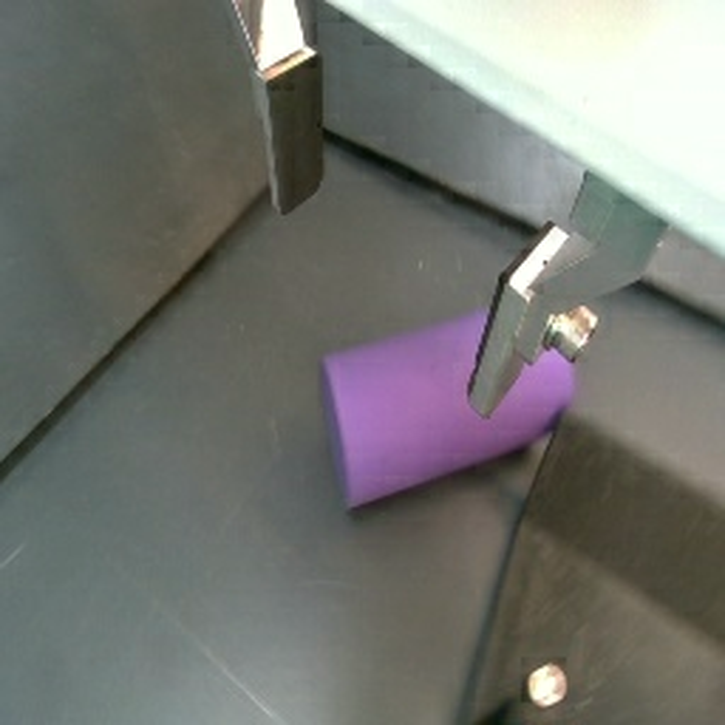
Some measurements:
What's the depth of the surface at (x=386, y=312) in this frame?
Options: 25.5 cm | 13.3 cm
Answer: 25.5 cm
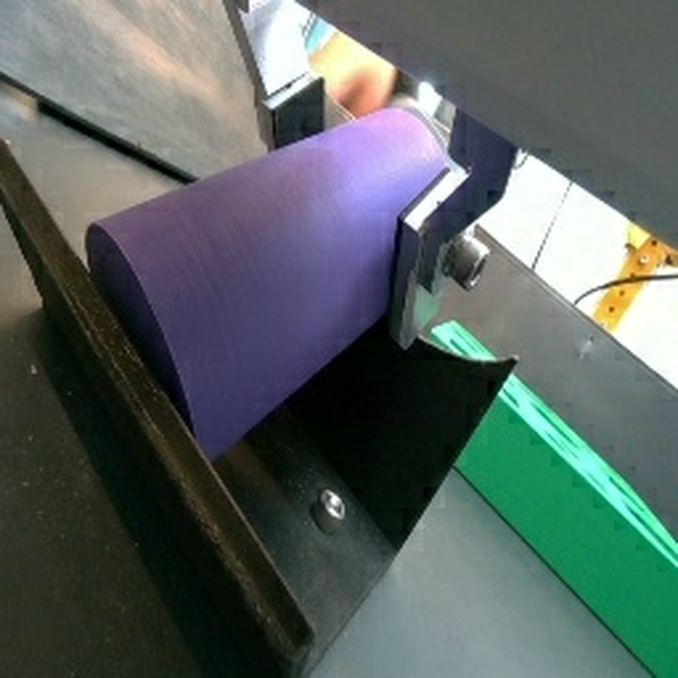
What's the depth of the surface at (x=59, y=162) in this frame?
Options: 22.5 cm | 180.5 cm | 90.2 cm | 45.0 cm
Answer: 22.5 cm
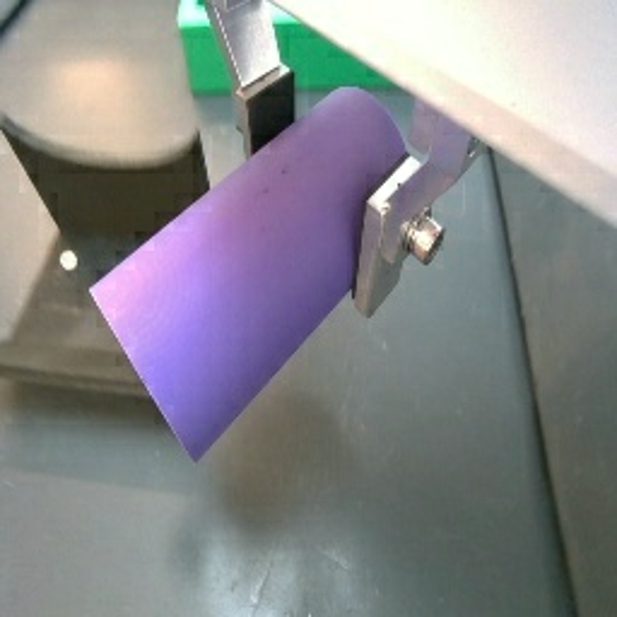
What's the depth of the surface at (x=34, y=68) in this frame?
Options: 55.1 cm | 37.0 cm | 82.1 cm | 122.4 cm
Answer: 37.0 cm
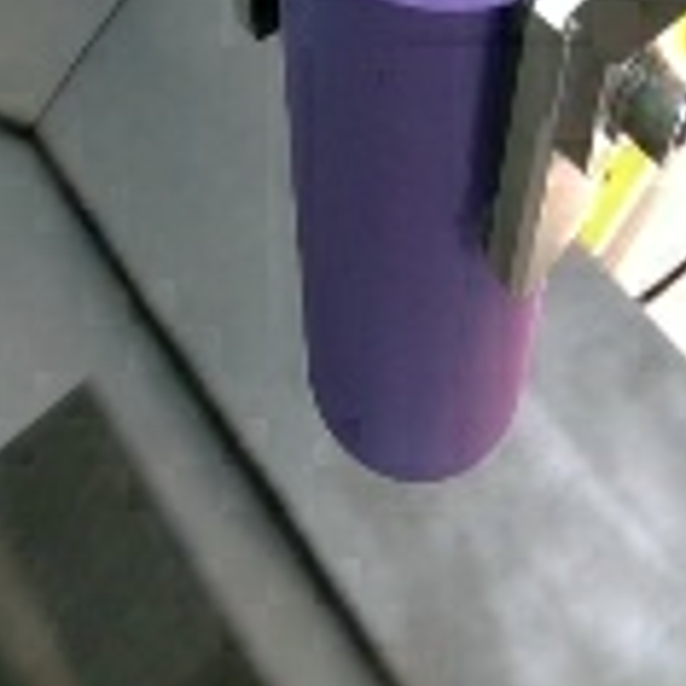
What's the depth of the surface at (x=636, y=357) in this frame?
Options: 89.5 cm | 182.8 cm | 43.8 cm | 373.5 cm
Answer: 43.8 cm
